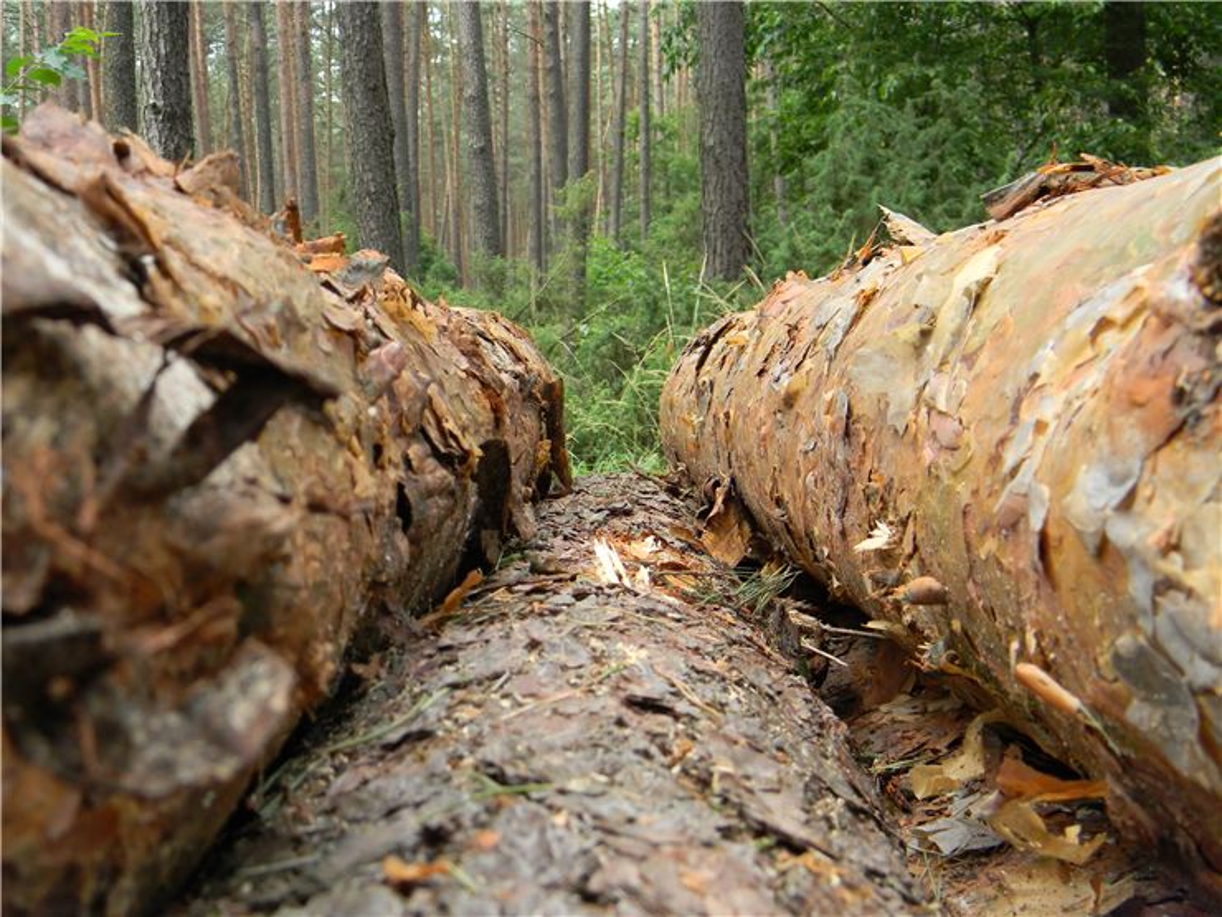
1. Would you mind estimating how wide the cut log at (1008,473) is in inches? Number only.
9.8
